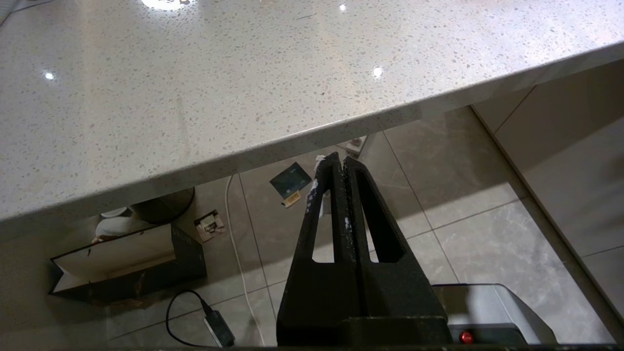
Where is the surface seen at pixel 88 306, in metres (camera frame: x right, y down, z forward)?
(-0.673, 0.391, 0.942)

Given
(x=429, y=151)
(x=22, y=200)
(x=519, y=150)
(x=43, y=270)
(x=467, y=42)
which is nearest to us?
(x=22, y=200)

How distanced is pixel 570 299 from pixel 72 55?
4.546ft

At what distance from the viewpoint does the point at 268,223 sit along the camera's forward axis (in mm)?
1172

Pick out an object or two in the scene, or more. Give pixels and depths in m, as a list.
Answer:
- counter [194, 97]: 0.318 m

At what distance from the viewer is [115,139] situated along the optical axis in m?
0.297

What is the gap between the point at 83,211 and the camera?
288mm

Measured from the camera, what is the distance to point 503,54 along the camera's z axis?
1.112ft

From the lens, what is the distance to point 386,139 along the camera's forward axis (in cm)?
131.7

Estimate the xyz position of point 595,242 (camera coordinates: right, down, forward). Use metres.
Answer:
(0.830, 0.191, 0.920)

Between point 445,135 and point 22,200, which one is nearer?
point 22,200

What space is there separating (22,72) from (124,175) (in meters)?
0.188

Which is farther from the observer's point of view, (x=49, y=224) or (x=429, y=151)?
(x=429, y=151)

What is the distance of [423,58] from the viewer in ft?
1.107

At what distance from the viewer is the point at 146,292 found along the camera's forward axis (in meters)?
1.003

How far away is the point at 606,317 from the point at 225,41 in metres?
1.315

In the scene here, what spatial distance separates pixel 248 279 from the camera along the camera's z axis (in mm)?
1078

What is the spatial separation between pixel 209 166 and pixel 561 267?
1.245 metres
